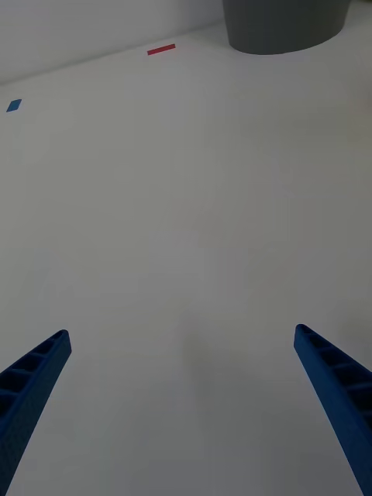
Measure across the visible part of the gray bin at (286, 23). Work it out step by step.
Physical size ≈ 14.8 cm
Edge pixels: (226, 27), (342, 27)
Size in the image = 342 − 226 = 116 px
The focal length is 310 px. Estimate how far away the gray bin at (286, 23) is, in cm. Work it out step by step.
Depth = focal length × physical size ÷ size in the image = 310 × 14.8 ÷ 116 = 39.6 cm
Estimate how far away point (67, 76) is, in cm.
48.7
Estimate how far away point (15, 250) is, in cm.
26.1
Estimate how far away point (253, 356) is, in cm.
17.1
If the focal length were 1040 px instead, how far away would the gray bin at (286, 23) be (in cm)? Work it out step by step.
Depth = focal length × physical size ÷ size in the image = 1040 × 14.8 ÷ 116 = 132.7 cm
